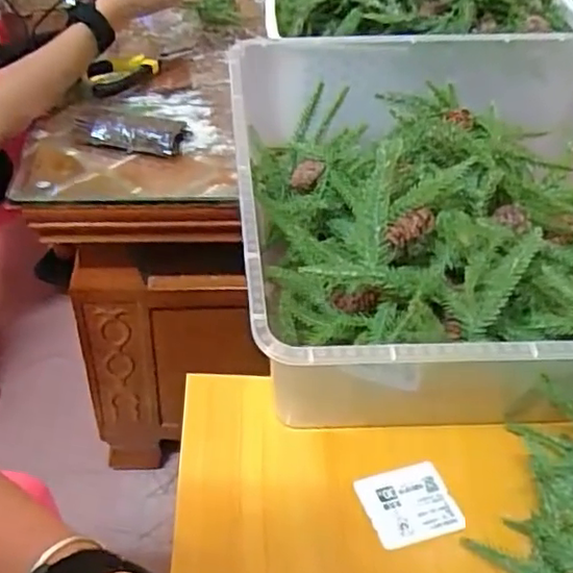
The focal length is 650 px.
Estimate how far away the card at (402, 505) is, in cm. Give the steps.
Edges: (367, 517), (450, 493)
True size ≈ 5.6 cm
Size in pixels = √((450 − 367)² + (517 − 493)²) = 86 px
Depth = focal length × true size / size in pixels = 650 × 5.6 / 86 = 42.3 cm
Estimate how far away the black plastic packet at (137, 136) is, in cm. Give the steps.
Edges: (74, 126), (183, 140)
True size ≈ 11.4 cm
Size in pixels = √((183 − 74)² + (140 − 126)²) = 110 px
Depth = focal length × true size / size in pixels = 650 × 11.4 / 110 = 67.4 cm
